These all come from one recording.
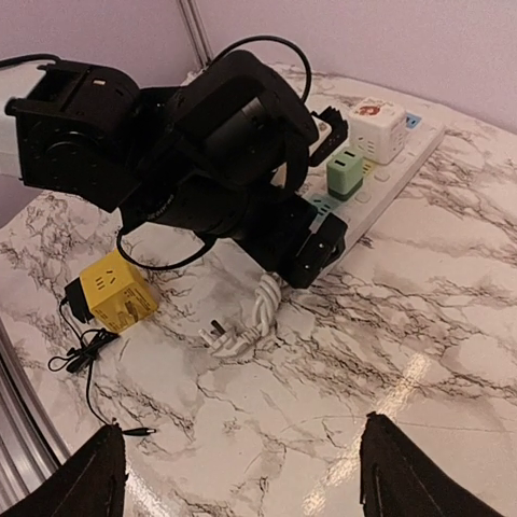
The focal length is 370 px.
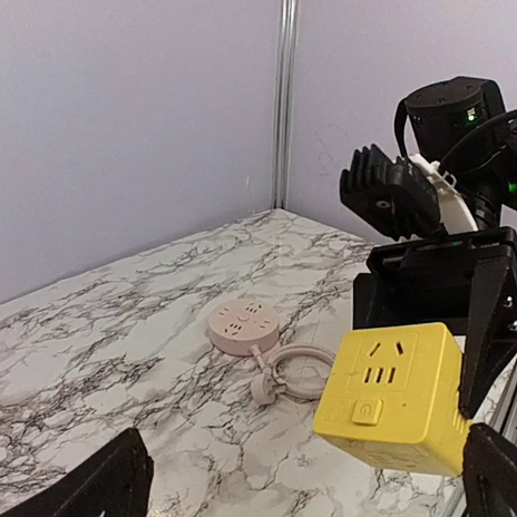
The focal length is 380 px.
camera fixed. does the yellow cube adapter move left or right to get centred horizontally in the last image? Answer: left
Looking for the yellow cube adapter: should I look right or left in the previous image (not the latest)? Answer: left
